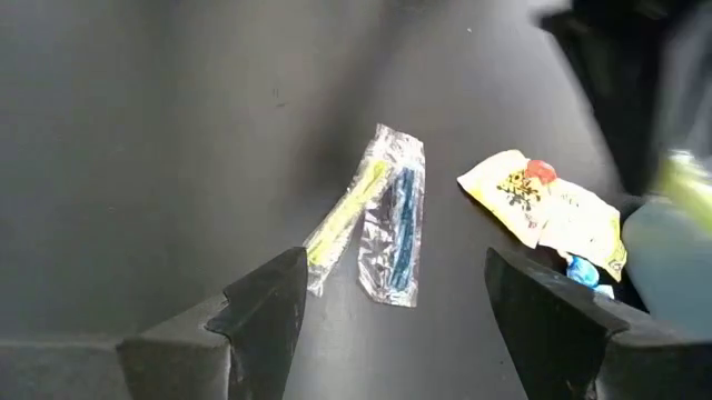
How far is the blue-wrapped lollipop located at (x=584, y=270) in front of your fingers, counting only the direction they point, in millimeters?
139 mm

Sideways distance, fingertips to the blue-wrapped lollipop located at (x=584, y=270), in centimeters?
right 15.8 cm

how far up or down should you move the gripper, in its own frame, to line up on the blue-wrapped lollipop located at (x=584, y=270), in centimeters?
down 8.8 cm

